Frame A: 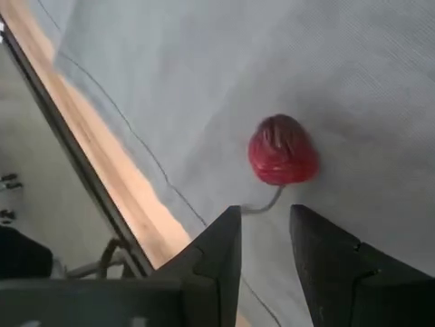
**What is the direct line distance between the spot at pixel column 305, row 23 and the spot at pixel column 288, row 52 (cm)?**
~1.0 cm.

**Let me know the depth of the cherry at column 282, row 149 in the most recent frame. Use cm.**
~9.3 cm.

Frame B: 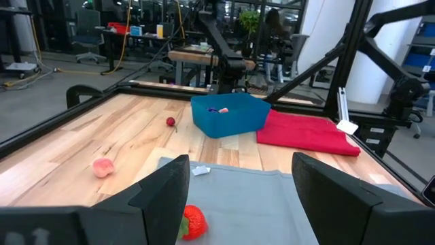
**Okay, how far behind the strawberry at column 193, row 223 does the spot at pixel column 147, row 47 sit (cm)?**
~394.7 cm.

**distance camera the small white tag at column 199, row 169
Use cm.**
~39.5 cm.

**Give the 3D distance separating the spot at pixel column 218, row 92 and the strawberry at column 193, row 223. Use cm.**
~54.0 cm.

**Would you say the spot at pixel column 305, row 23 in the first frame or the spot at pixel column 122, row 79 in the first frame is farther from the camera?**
The spot at pixel column 122, row 79 in the first frame.

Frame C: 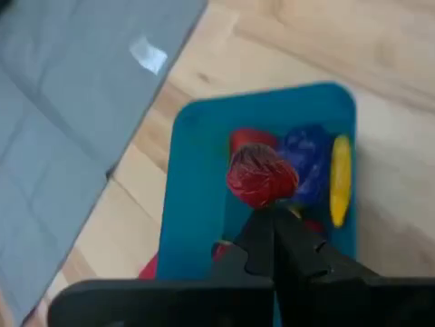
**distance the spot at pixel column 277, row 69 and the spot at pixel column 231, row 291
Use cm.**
~25.3 cm.

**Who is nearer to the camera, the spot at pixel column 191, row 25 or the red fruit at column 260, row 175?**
The red fruit at column 260, row 175.

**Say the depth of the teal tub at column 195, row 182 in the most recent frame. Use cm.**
~23.8 cm.

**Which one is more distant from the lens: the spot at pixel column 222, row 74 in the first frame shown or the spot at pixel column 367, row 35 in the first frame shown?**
The spot at pixel column 222, row 74 in the first frame shown.

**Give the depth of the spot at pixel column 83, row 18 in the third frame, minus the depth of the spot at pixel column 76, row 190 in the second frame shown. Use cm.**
11.9 cm.

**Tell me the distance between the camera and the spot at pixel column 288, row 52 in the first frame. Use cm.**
~10.1 cm.

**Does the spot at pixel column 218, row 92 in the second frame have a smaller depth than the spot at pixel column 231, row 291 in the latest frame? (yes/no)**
No.

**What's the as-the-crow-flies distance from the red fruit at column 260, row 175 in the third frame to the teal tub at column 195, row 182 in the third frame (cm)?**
~14.3 cm.

